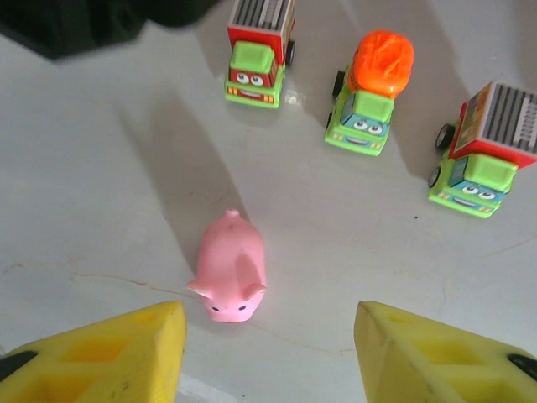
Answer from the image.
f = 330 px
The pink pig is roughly 3.1 cm across.
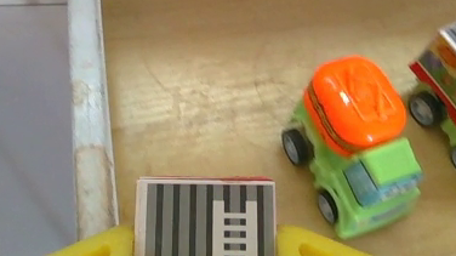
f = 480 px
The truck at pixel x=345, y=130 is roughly 3.6 cm across.
